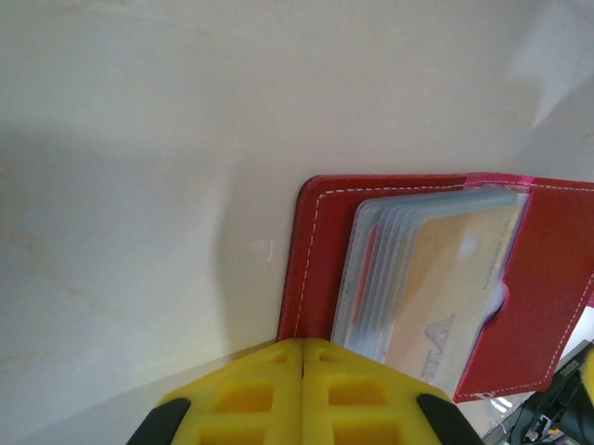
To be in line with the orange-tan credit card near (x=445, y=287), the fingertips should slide 4 cm right.
